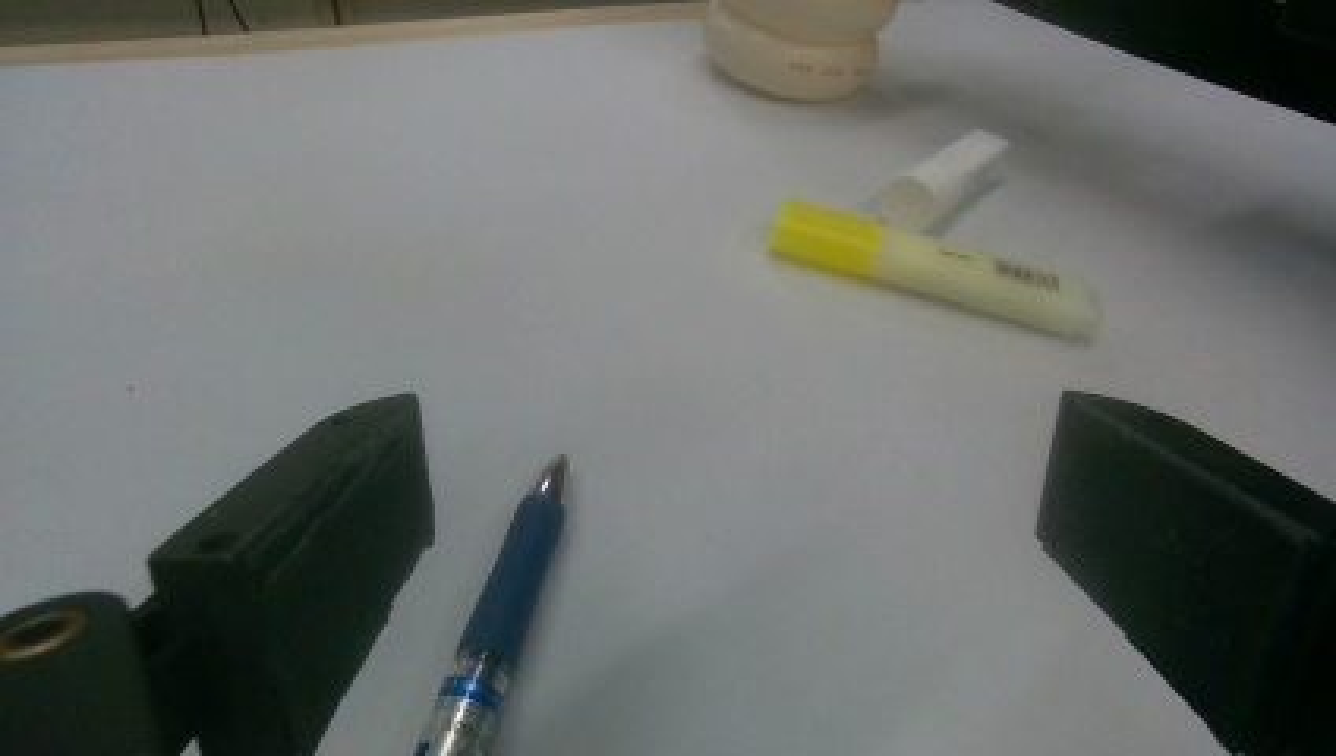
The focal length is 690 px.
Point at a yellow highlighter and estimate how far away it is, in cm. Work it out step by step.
Pixel: (823, 237)
Edge pixels: (778, 224), (1099, 315)
Span in pixels = sqrt((1099 - 778)^2 + (315 - 224)^2) = 334 px
Physical span ≈ 11.9 cm
Depth = focal length * physical span / span in pixels = 690 * 11.9 / 334 = 24.6 cm
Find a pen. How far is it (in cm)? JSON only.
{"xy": [464, 713], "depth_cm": 12.5}
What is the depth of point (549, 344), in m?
0.214
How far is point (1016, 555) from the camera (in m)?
0.177
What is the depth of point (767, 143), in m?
0.339
